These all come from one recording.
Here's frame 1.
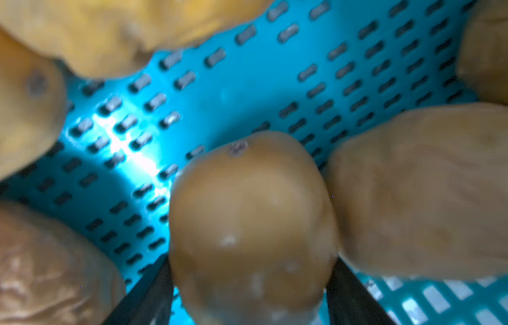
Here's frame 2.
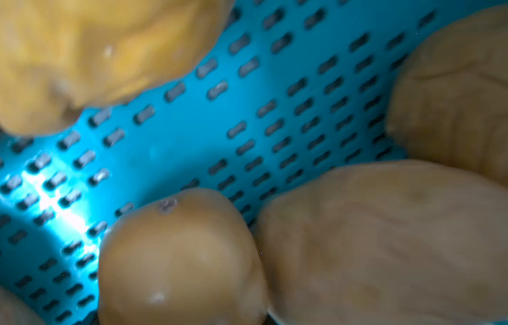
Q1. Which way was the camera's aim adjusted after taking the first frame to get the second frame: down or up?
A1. up

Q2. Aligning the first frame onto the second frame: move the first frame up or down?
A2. down

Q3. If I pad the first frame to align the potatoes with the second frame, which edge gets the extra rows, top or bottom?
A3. top

